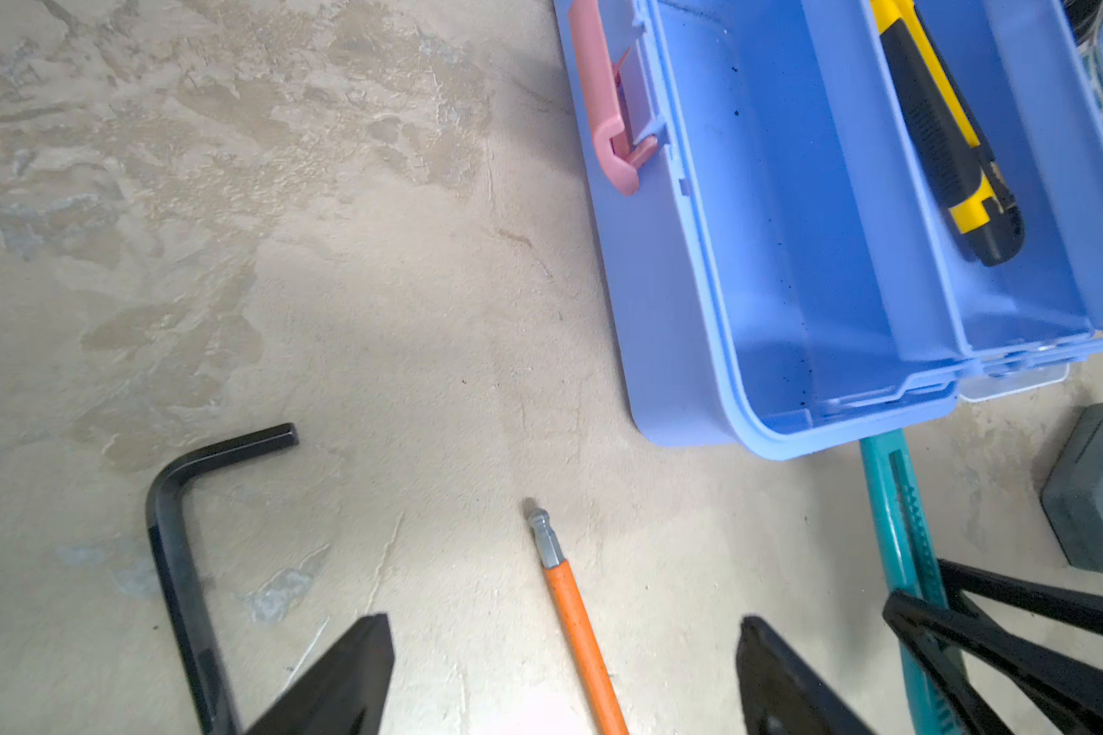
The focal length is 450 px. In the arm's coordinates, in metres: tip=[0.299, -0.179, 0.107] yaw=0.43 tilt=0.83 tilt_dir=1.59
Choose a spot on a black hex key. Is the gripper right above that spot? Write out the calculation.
Black hex key: at (173, 527)
Going straight down, the gripper lands at: (460, 589)
Gap right in the image ≈ -0.092 m
Gap up in the image ≈ 0.022 m
Image right, in the arm's axes = (cos(yaw), sin(yaw)) = (cos(0.43), sin(0.43)) = (0.909, 0.417)
Image up, in the arm's axes = (-sin(yaw), cos(yaw)) = (-0.417, 0.909)
Move = gap right × image right + gap up × image up = -0.092 × (0.909, 0.417) + 0.022 × (-0.417, 0.909) = (-0.093, -0.018) m
Goal = tip + move = (0.299, -0.179) + (-0.093, -0.018) = (0.206, -0.197) m
Length of the move = √((-0.093)² + (-0.018)²) = 0.095 m
Lined up (within 0.02 m)? 0.095 ≥ 0.02, so no
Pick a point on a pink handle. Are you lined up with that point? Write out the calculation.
Pink handle: at (597, 105)
Going straight down, the gripper lands at: (460, 589)
Gap right in the image ≈ 0.023 m
Gap up in the image ≈ 0.157 m
Image right, in the arm's axes = (cos(yaw), sin(yaw)) = (cos(0.43), sin(0.43)) = (0.909, 0.417)
Image up, in the arm's axes = (-sin(yaw), cos(yaw)) = (-0.417, 0.909)
Move = gap right × image right + gap up × image up = 0.023 × (0.909, 0.417) + 0.157 × (-0.417, 0.909) = (-0.045, 0.152) m
Goal = tip + move = (0.299, -0.179) + (-0.045, 0.152) = (0.254, -0.027) m
Length of the move = √((-0.045)² + 0.152²) = 0.159 m
Lined up (within 0.02 m)? 0.159 ≥ 0.02, so no
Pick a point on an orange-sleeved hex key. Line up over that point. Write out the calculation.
Orange-sleeved hex key: at (585, 665)
Going straight down, the gripper lands at: (460, 589)
Gap right in the image ≈ 0.050 m
Gap up in the image ≈ -0.028 m
Image right, in the arm's axes = (cos(yaw), sin(yaw)) = (cos(0.43), sin(0.43)) = (0.909, 0.417)
Image up, in the arm's axes = (-sin(yaw), cos(yaw)) = (-0.417, 0.909)
Move = gap right × image right + gap up × image up = 0.050 × (0.909, 0.417) + (-0.028) × (-0.417, 0.909) = (0.057, -0.005) m
Goal = tip + move = (0.299, -0.179) + (0.057, -0.005) = (0.356, -0.184) m
Length of the move = √(0.057² + (-0.005)²) = 0.057 m
Lined up to begin with (within 0.02 m)? 0.057 ≥ 0.02, so no
